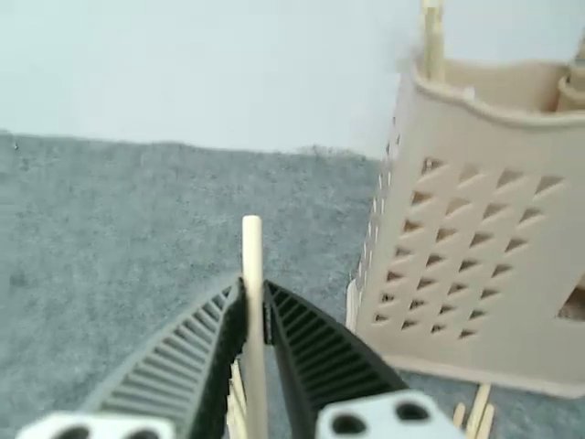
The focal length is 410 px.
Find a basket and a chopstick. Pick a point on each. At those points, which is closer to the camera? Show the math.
Basket: at (475, 248), depth ≈ 18.7 cm
Chopstick: at (253, 303), depth ≈ 13.0 cm
Comparison: 13.0 < 18.7
Answer: chopstick
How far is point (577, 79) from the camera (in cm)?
17.8
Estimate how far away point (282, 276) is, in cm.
29.7
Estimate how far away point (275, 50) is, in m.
0.370
